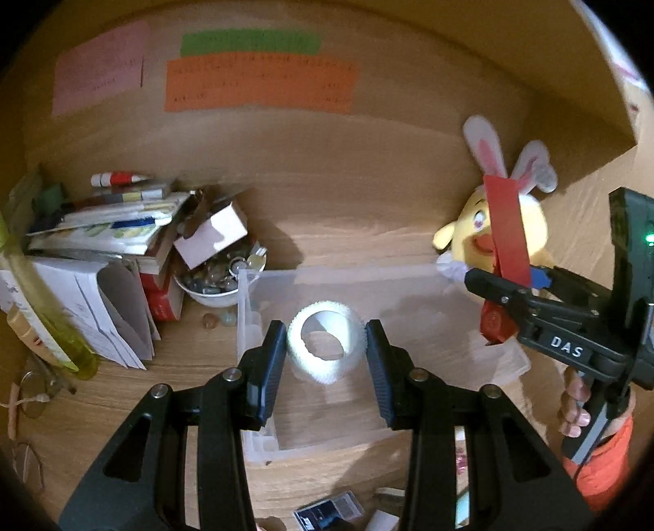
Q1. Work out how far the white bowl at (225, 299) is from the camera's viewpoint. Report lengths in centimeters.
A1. The camera sees the white bowl at (225, 299) at a depth of 23.6 centimeters.

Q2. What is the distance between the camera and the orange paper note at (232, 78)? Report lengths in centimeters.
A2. Seen from the camera, the orange paper note at (232, 78) lies at a depth of 19.2 centimeters.

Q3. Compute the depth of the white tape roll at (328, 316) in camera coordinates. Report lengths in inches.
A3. The distance between the lens and the white tape roll at (328, 316) is 4.8 inches.

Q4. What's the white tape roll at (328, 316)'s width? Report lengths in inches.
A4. From the image, the width of the white tape roll at (328, 316) is estimated at 1.4 inches.

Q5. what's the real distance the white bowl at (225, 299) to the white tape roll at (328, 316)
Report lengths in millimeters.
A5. distance from the white bowl at (225, 299) to the white tape roll at (328, 316) is roughly 153 millimeters

